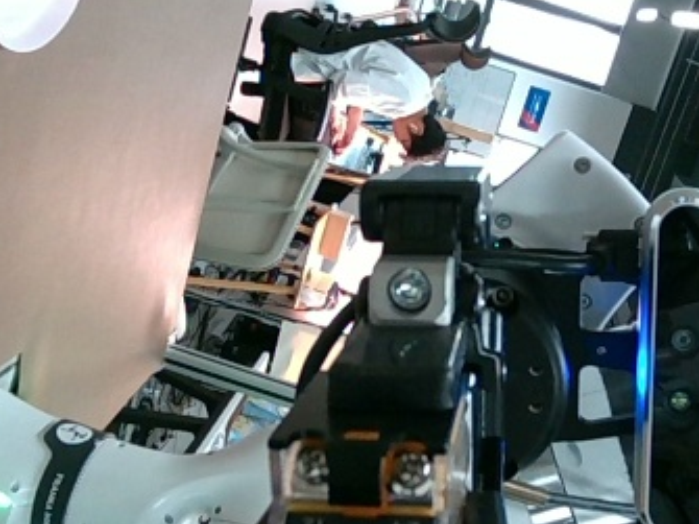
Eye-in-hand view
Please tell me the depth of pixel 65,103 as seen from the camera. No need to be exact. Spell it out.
Nine hundred forty-five millimetres
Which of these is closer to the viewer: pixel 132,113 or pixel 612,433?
Pixel 612,433
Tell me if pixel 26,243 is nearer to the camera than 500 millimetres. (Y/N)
N
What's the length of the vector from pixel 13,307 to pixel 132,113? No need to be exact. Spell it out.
Three hundred twelve millimetres
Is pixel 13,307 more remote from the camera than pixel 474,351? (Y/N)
Y
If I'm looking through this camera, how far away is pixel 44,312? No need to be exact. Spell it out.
One thousand sixty-six millimetres
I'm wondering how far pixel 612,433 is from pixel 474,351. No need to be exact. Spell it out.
Ninety-five millimetres
